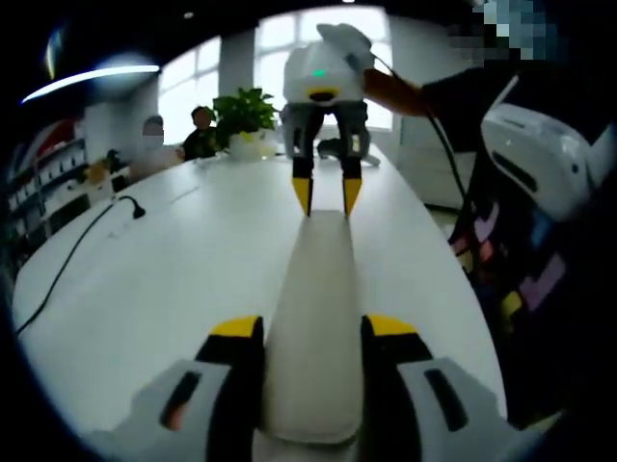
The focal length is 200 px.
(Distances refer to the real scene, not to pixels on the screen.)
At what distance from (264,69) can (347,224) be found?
2773mm

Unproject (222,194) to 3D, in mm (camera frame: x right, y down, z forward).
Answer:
(-208, -77, 418)

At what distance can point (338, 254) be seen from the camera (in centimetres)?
17.4

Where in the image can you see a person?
(539, 241)

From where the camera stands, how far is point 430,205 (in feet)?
7.08

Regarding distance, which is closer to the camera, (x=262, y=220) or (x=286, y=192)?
(x=262, y=220)

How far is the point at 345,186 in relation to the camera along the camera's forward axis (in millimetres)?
213

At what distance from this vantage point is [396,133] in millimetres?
1967

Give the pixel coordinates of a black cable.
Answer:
[81, 238]

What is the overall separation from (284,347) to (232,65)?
317.7 centimetres

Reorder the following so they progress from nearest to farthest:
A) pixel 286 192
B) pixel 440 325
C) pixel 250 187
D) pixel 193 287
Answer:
pixel 440 325
pixel 193 287
pixel 286 192
pixel 250 187

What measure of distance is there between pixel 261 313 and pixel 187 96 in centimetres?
365.8

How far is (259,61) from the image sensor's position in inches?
74.47

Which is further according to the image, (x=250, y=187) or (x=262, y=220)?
(x=250, y=187)

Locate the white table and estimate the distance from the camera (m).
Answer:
(174,280), 0.173 m

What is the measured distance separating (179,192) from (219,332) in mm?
515

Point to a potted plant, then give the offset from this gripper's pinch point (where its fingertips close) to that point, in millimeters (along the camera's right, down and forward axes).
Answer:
(246, 115), offset (-310, -570, 663)

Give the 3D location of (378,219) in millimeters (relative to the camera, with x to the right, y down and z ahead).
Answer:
(97, -14, 296)

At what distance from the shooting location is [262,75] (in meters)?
2.00

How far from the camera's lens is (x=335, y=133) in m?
2.16

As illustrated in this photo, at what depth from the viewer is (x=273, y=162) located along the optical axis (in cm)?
75.6
